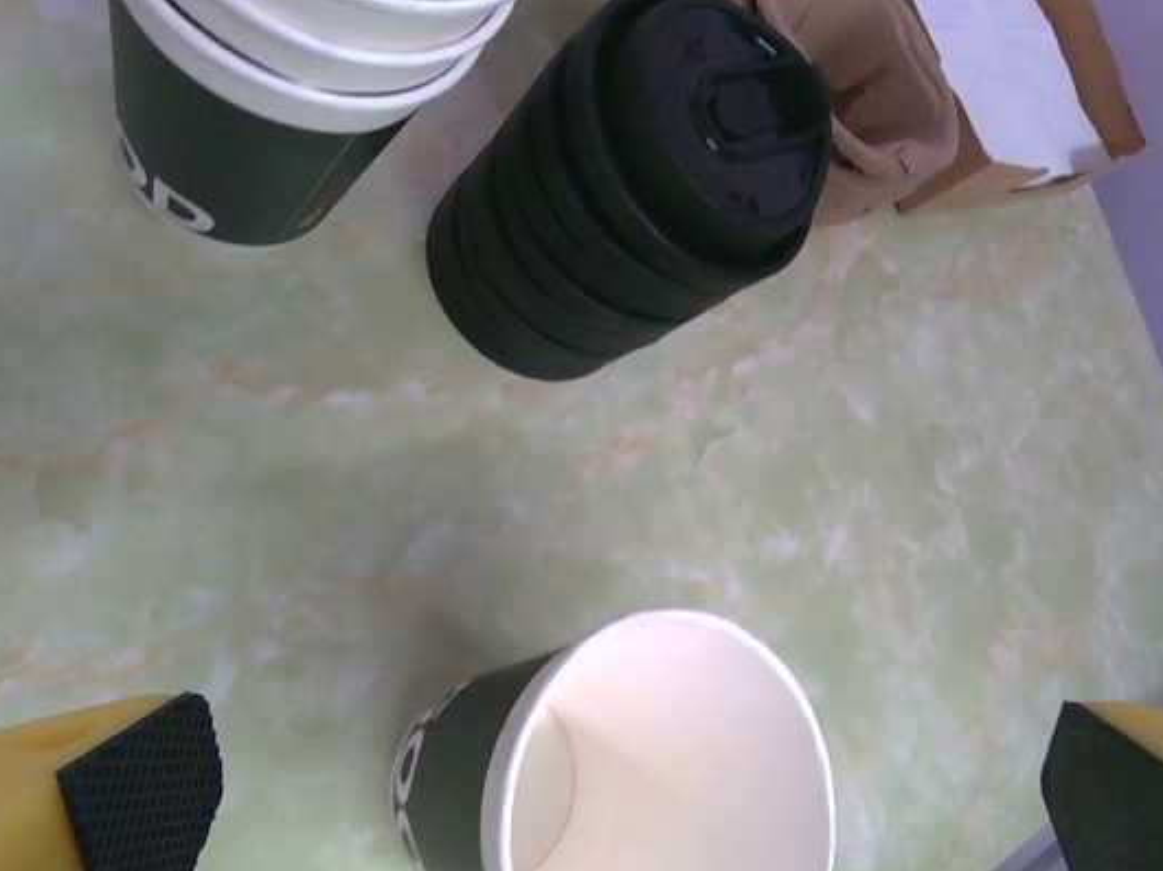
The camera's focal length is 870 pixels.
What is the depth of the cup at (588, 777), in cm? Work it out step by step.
Real size ≈ 12.0 cm
Opposite edges: (393, 777), (830, 777)
Apparent size = 830 - 393 = 437 px
Distance = focal length * real size / apparent size = 870 * 12.0 / 437 = 23.9 cm
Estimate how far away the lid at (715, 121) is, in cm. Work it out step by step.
Real size ≈ 7.0 cm
Opposite edges: (620, 50), (817, 198)
Apparent size = sqrt((817 - 620)^2 + (198 - 50)^2) = 246 px
Distance = focal length * real size / apparent size = 870 * 7.0 / 246 = 24.8 cm
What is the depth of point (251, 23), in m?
0.164
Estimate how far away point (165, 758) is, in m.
0.085
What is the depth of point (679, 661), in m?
0.216
